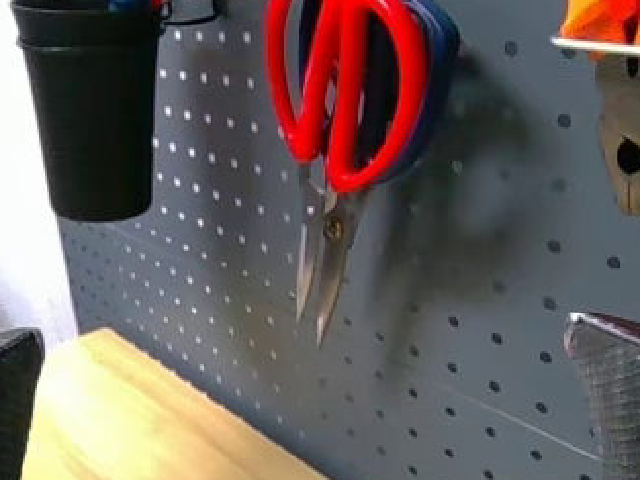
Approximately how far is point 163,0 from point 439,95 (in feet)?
0.615

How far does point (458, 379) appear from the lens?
39.3 centimetres

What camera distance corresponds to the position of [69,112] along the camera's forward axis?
1.358ft

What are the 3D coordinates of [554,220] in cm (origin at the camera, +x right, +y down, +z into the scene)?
(9.1, -0.7, 31.7)

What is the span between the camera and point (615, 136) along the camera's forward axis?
268 mm

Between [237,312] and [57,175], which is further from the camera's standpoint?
[237,312]

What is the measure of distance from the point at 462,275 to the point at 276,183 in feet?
0.449

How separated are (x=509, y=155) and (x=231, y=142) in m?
0.201

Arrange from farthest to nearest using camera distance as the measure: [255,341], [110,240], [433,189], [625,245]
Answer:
[110,240] > [255,341] > [433,189] > [625,245]

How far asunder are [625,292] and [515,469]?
0.412 ft

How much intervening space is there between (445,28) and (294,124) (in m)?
0.083

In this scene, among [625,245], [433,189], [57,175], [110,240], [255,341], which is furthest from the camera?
[110,240]

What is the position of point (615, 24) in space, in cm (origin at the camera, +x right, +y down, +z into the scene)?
(8.6, -6.3, 24.4)

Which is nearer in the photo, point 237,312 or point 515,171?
point 515,171

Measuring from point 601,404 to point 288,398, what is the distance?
43.7 centimetres

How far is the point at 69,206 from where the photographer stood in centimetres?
44.5

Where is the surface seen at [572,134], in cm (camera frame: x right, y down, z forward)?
(9.2, -3.9, 30.1)

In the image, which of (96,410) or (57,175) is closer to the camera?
(57,175)

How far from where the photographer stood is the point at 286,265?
1.568 feet

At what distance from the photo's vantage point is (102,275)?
0.708m

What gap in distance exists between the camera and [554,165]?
1.019 feet

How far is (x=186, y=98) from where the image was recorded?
0.497m

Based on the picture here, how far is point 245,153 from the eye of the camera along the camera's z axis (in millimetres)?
469
